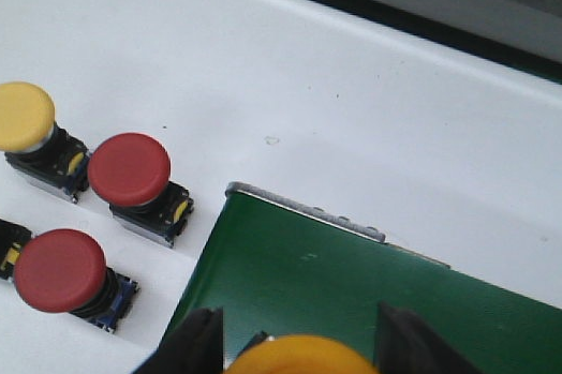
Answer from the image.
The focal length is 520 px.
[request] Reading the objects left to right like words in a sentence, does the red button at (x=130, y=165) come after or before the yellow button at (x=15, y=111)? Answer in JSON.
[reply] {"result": "after"}
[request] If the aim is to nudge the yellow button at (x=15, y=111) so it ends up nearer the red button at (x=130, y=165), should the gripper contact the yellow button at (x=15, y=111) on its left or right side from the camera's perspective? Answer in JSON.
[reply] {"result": "left"}
